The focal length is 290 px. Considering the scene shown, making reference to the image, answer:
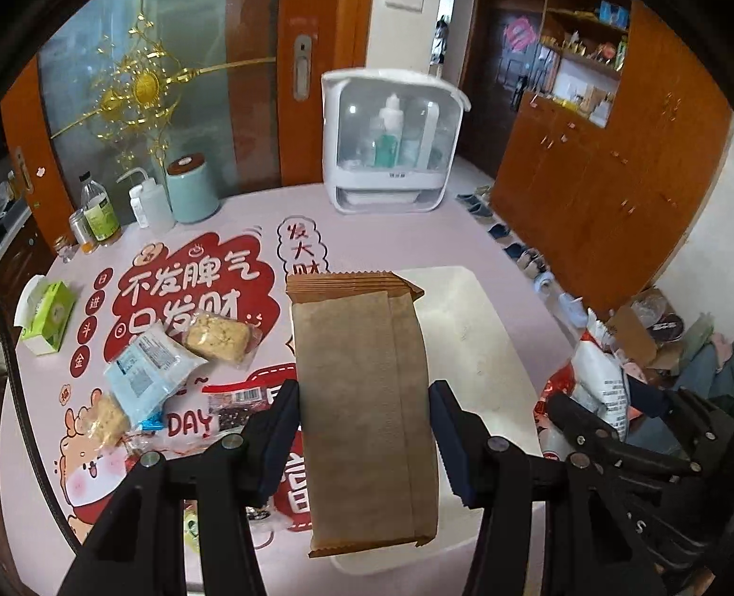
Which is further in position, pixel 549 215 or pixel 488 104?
pixel 488 104

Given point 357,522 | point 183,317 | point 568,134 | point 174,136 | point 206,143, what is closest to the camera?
point 357,522

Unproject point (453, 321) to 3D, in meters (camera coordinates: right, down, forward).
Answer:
(0.132, 0.035, 0.428)

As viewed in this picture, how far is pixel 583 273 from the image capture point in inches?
56.38

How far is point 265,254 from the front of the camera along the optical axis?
49.6 cm

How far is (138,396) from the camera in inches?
9.79

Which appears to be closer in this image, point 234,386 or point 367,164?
point 234,386

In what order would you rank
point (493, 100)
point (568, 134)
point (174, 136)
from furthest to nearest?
point (493, 100), point (568, 134), point (174, 136)

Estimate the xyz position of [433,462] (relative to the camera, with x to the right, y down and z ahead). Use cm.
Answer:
(2.8, 6.7, 10.4)

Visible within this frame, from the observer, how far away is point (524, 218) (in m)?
1.83

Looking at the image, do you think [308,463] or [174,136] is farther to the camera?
[174,136]

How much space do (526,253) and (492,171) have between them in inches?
52.42

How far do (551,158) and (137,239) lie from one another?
6.931 ft

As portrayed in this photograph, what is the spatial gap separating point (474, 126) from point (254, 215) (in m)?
2.96

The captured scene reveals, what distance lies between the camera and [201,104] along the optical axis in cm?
46.3

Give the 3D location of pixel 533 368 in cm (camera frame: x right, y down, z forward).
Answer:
(25.9, 10.6, 39.0)

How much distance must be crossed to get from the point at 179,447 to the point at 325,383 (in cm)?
29.9

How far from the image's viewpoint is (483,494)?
0.195 feet

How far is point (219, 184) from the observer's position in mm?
639

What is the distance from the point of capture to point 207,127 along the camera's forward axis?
1.682ft

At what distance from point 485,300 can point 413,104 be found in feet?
1.30

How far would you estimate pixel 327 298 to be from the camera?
12.6 cm

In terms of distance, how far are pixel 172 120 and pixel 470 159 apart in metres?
3.05
